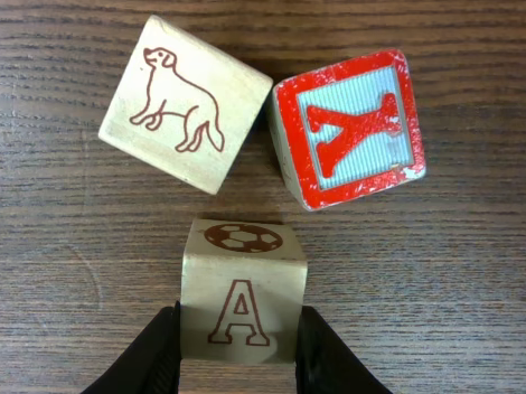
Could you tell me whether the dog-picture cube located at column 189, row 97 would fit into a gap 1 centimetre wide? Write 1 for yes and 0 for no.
0
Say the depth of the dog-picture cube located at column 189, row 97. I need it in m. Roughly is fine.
0.08 metres
